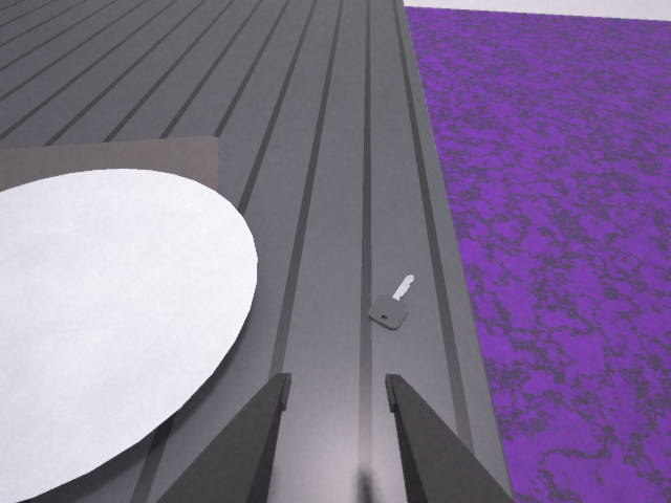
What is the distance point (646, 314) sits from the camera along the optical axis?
1376 millimetres

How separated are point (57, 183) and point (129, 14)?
0.54m

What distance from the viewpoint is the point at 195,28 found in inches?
25.39

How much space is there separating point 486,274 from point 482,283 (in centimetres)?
5.6

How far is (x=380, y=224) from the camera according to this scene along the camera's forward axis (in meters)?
0.32

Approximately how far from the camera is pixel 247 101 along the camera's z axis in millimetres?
471

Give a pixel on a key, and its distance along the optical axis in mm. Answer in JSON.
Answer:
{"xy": [391, 307], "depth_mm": 262}

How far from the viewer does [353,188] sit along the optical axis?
0.36 metres

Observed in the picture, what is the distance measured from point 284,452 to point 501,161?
6.960 feet

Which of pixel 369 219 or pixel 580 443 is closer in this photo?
pixel 369 219

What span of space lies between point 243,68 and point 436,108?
2.14 meters

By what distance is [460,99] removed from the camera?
253.2 centimetres

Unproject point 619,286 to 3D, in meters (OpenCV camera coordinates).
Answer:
(1.080, 0.134, 1.463)

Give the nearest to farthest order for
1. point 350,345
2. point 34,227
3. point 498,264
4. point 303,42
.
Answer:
point 350,345, point 34,227, point 303,42, point 498,264

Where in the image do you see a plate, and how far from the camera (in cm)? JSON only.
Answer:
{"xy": [109, 314], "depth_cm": 24.9}

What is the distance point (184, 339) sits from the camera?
23.2 cm

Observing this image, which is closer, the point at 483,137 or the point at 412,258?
the point at 412,258

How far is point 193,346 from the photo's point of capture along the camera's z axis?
225mm

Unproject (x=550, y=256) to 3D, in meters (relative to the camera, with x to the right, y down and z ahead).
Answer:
(0.876, 0.019, 1.562)
